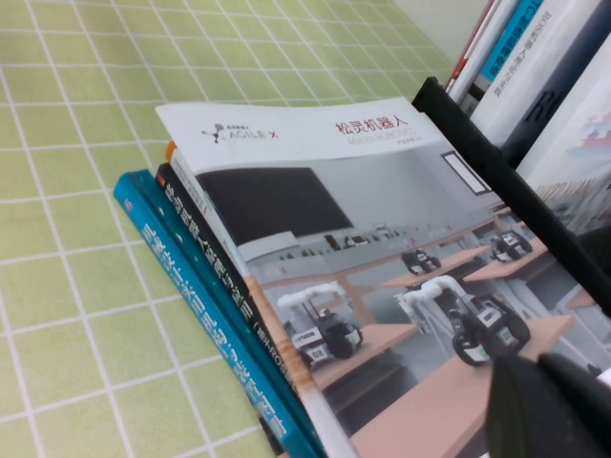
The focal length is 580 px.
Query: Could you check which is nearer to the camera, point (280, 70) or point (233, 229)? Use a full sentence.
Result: Of point (280, 70) and point (233, 229), the shallower in depth is point (233, 229).
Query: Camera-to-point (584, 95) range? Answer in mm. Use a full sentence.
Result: In this image, the depth of point (584, 95) is roughly 373 millimeters.
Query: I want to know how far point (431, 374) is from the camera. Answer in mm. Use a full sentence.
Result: In this image, the depth of point (431, 374) is roughly 276 millimeters.
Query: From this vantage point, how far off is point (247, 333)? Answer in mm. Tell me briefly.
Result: The image puts point (247, 333) at a depth of 303 millimeters.
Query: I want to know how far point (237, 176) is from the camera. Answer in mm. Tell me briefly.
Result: Along the camera's viewing axis, point (237, 176) is 318 millimeters out.
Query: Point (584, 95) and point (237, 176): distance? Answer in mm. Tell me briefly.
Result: As the crow flies, point (584, 95) to point (237, 176) is 231 millimeters.
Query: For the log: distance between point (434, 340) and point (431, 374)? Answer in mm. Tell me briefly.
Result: The distance from point (434, 340) to point (431, 374) is 22 millimeters.
